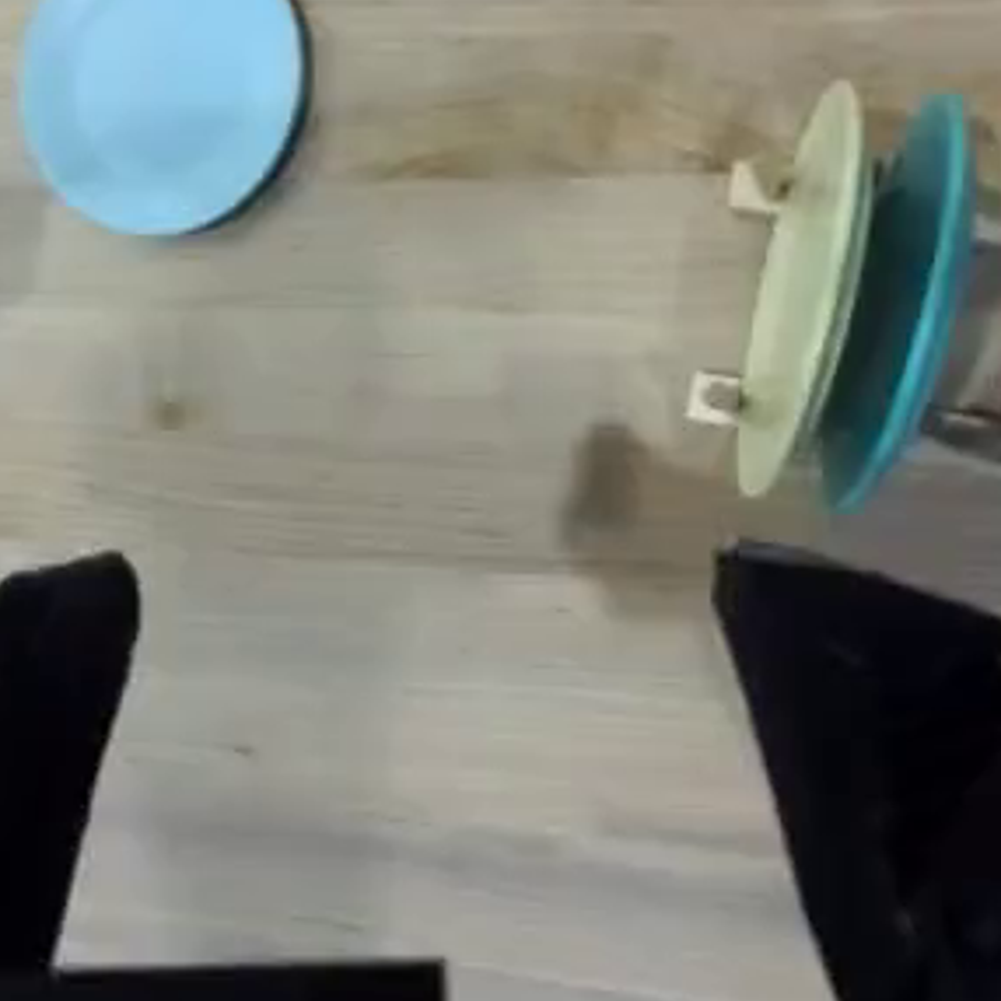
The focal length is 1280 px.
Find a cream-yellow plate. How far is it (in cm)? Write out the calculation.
Pixel: (813, 288)
Opposite edges: (752, 493), (857, 94)
Span in the image = √((857 − 752)² + (493 − 94)²) = 413 px
True span ≈ 10.4 cm
Depth = focal length × true span / span in the image = 1280 × 10.4 / 413 = 32.2 cm
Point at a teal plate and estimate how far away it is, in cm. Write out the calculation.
Pixel: (911, 302)
Opposite edges: (859, 501), (959, 100)
Span in the image = √((959 − 859)² + (501 − 100)²) = 413 px
True span ≈ 9.9 cm
Depth = focal length × true span / span in the image = 1280 × 9.9 / 413 = 30.7 cm
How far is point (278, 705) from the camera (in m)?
0.478
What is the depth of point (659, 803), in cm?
43.8
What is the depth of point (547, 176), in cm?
43.5
